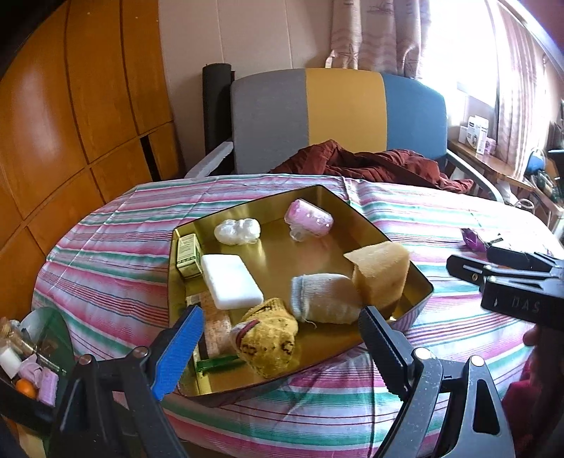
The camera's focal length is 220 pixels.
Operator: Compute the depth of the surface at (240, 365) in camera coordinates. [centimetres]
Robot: 20.4 cm
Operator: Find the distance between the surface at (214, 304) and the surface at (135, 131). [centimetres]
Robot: 113.5 cm
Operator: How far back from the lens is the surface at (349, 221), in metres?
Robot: 0.332 m
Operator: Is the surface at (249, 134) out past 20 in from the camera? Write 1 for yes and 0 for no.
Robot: 1
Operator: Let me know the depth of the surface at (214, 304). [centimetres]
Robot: 23.0 cm
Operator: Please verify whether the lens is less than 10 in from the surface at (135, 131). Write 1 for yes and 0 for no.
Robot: 0
